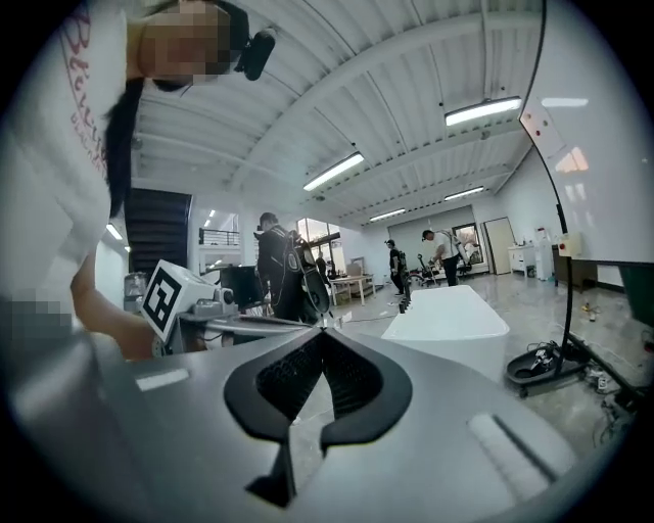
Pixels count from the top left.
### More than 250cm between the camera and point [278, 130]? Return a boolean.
False

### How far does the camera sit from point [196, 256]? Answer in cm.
202.5cm

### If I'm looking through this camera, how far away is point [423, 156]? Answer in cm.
198.6cm

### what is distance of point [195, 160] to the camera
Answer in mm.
1609mm

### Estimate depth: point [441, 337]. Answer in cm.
62.3cm

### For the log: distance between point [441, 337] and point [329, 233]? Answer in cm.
429.9cm

